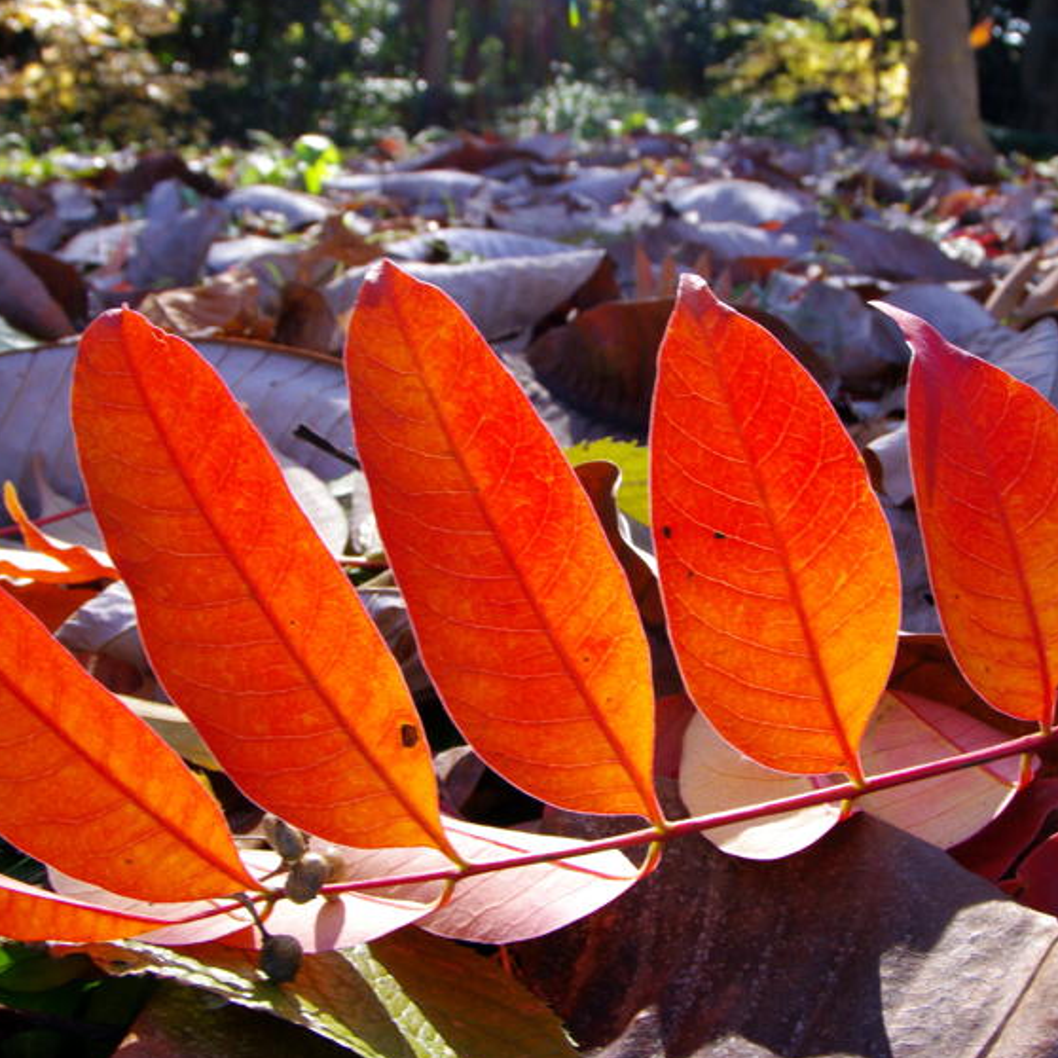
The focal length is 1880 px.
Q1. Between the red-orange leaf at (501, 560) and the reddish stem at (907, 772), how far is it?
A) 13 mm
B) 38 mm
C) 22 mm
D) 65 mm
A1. D) 65 mm

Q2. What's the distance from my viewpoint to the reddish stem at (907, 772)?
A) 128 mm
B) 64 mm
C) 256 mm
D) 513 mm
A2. C) 256 mm

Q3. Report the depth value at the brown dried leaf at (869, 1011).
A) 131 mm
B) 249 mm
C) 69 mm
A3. B) 249 mm

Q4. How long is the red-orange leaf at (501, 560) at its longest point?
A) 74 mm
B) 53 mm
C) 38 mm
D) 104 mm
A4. A) 74 mm

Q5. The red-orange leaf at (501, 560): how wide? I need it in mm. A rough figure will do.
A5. 26 mm

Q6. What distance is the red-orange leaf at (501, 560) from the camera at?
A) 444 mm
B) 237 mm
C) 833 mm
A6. B) 237 mm

